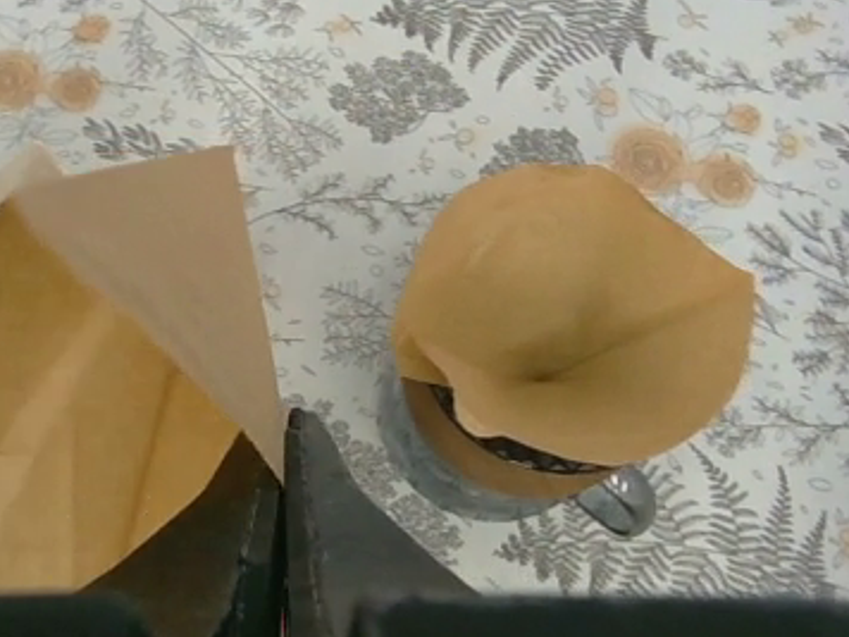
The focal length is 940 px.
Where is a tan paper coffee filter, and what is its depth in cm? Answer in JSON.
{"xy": [580, 320], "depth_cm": 35.0}
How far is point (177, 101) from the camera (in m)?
0.526
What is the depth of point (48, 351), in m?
0.155
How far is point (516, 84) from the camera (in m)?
0.516
